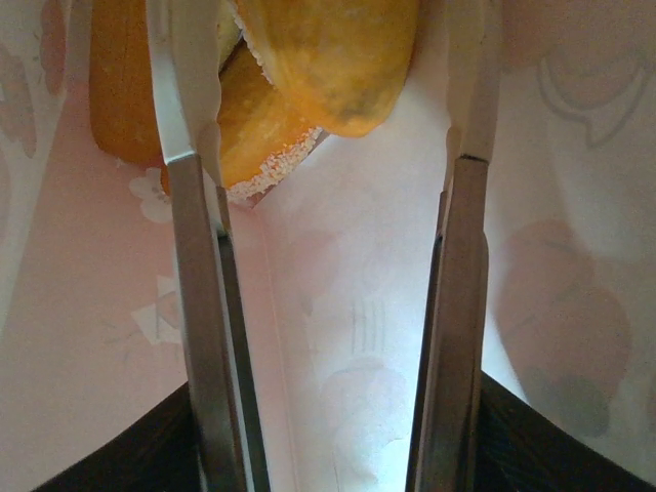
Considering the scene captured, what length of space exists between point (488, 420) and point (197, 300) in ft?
0.190

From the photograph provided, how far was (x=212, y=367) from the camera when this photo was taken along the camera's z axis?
2.90 inches

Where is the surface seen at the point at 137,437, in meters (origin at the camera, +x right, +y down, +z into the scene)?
(-0.030, 0.029, 0.061)

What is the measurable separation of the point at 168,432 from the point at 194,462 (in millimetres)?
14

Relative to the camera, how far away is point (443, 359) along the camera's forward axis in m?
0.072

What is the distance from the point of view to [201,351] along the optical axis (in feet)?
0.244

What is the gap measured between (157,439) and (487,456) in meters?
0.057

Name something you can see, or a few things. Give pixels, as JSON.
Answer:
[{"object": "paper bag", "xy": [574, 308]}]

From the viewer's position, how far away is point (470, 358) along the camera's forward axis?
73 millimetres

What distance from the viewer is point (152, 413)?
6.8 centimetres

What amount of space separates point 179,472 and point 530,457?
0.057 m

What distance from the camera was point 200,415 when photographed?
0.072 meters

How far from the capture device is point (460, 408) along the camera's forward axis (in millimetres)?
70

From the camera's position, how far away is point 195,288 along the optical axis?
7.8cm

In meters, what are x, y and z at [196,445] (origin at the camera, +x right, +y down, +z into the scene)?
(-0.025, 0.036, 0.073)
